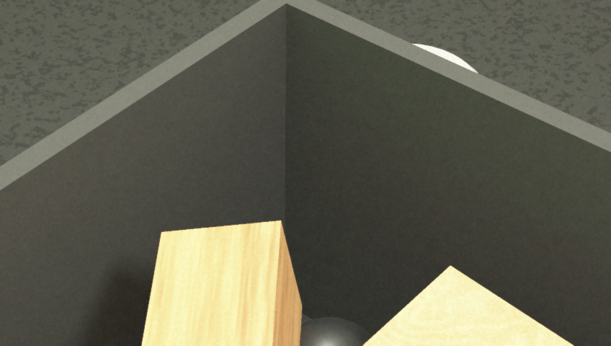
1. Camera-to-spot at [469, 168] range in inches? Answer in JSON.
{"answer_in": 17}
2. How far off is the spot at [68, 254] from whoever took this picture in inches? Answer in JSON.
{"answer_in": 16}
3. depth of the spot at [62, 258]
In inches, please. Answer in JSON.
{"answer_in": 16}
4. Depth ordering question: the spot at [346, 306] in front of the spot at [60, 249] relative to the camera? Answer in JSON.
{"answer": false}
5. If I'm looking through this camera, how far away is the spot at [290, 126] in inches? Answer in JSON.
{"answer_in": 19}
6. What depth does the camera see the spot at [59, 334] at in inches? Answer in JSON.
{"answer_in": 17}
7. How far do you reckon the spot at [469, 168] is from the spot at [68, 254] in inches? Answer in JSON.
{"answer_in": 6}
